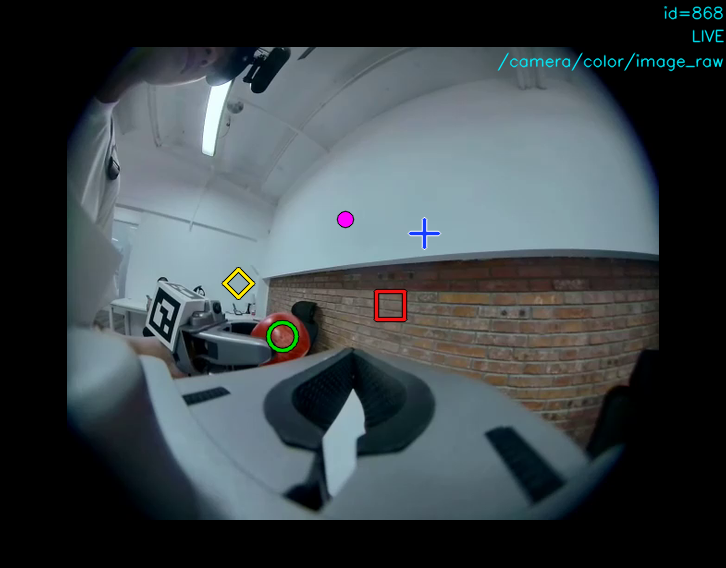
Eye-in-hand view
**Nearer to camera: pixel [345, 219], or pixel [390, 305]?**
Pixel [390, 305].

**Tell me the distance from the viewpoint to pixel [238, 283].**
182 cm.

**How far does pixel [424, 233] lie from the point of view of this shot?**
56 cm.

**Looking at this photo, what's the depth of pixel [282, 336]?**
15 cm.

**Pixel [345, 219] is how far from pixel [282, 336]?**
90 cm.

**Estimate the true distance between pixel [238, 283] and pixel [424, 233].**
257 cm.

